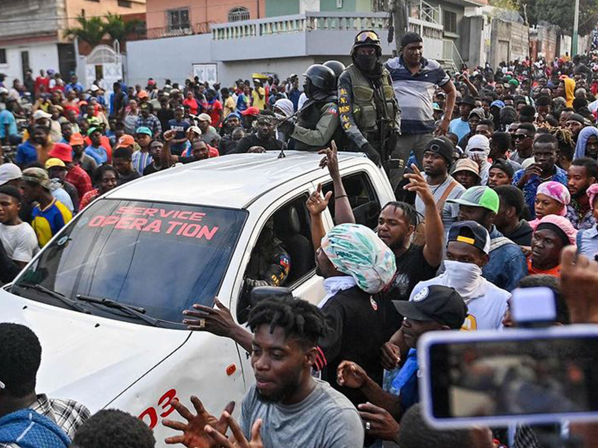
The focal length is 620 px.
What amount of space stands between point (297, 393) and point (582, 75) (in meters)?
21.5

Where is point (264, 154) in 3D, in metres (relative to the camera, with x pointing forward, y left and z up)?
(5.35, 0.30, 0.61)

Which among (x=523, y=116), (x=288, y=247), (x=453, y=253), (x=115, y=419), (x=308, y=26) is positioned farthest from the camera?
(x=308, y=26)

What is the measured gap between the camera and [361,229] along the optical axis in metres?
3.09

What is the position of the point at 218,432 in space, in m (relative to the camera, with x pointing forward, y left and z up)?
(1.78, 0.23, -0.59)

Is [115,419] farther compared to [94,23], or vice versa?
[94,23]

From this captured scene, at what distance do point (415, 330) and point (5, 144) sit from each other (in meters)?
10.8

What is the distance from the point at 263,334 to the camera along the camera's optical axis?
2227 mm

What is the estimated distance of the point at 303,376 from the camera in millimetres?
2224

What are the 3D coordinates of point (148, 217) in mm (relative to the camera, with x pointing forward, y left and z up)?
(3736, 903, 42)

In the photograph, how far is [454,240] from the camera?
3.31m

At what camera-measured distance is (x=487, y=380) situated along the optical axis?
2.58ft

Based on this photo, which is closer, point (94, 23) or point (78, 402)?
point (78, 402)

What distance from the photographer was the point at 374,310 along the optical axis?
3.02 meters

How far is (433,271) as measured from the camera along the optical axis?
372 centimetres

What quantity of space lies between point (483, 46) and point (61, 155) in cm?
3515

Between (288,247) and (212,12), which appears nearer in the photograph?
(288,247)

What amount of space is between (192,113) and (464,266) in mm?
12468

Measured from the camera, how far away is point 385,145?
21.2 ft

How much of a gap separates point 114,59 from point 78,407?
86.1ft

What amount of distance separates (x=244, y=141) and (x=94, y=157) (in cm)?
220

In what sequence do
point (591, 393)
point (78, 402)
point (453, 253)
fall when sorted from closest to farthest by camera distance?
1. point (591, 393)
2. point (78, 402)
3. point (453, 253)

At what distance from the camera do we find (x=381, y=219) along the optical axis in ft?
12.3
